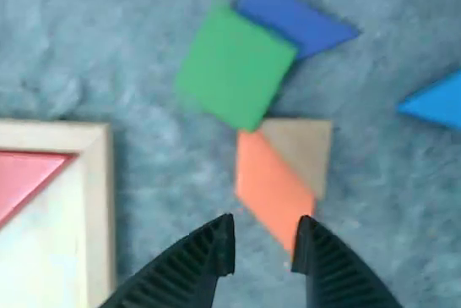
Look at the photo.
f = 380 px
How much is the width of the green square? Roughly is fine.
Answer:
Just about 36 mm.
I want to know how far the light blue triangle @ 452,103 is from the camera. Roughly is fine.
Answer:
Roughly 162 mm from the viewpoint.
